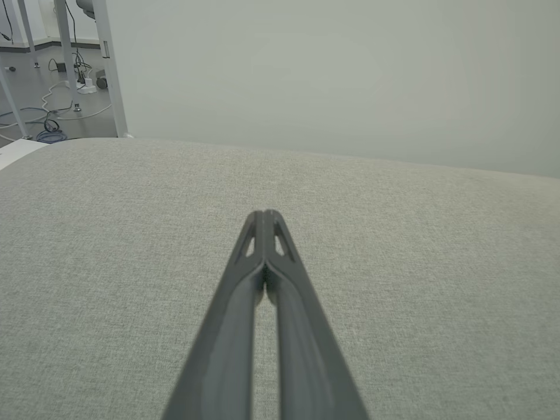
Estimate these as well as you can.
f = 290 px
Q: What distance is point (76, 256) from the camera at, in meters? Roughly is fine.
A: Roughly 0.23 m.
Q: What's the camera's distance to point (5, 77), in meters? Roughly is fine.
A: 0.94 m.
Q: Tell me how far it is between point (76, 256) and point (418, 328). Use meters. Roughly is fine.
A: About 0.29 m apart.
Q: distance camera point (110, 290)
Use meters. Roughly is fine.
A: I'd estimate 0.21 m.
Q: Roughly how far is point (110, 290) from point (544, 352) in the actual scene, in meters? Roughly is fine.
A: ~0.34 m
